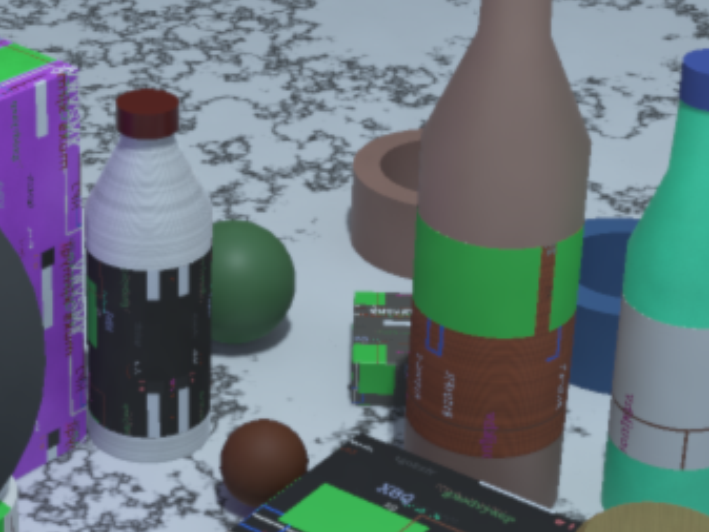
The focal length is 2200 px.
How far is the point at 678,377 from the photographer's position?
1.008m

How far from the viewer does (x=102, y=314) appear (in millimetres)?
1056

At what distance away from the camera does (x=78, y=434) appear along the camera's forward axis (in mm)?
1095

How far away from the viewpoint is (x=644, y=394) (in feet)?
3.344

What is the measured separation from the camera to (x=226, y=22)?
1.598 metres

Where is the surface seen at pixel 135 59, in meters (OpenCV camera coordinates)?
(-0.153, -0.144, 1.531)

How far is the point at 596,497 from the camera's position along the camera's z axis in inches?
42.48

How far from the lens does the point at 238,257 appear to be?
1.155 metres

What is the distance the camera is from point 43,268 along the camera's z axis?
1032mm

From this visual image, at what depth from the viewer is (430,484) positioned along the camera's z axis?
40.31 inches

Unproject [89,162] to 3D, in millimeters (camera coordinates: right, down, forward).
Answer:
(-167, -65, 1384)
